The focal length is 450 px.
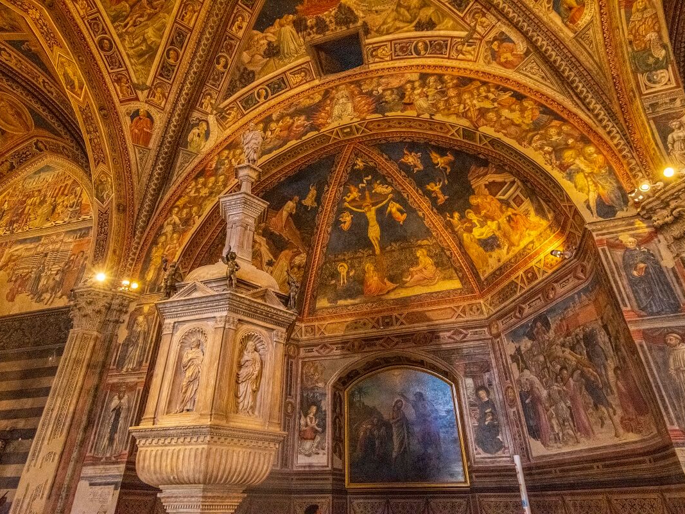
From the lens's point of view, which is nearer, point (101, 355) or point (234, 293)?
point (234, 293)

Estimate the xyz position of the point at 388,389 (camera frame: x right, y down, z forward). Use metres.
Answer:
(1.11, 3.22, 10.98)

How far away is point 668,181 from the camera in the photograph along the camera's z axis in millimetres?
6437

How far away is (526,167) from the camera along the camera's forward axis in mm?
8490

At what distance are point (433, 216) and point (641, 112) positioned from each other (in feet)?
16.3

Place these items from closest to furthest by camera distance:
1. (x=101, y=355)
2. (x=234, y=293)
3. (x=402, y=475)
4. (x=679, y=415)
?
(x=234, y=293) → (x=679, y=415) → (x=101, y=355) → (x=402, y=475)

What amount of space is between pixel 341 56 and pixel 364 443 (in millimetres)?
8582

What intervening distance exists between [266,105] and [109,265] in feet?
15.1

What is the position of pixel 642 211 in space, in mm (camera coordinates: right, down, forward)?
(4367, -660, 6673)

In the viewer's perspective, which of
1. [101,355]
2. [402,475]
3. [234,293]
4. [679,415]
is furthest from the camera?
[402,475]

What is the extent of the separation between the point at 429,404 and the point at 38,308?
30.4ft

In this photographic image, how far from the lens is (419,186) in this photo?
1102 cm

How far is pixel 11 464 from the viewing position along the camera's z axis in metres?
8.23

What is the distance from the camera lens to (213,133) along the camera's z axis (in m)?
9.58

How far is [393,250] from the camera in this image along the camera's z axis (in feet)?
38.2

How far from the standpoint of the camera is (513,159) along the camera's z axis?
8.73 m

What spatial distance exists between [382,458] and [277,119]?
26.1ft

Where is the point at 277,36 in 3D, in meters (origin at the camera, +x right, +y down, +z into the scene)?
(-1.31, -4.39, 8.91)

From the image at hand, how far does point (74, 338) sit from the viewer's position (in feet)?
26.7

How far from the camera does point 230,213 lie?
567 centimetres

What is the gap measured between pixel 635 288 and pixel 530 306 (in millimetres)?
2782

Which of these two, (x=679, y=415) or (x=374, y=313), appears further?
(x=374, y=313)

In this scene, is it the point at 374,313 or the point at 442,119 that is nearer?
the point at 442,119
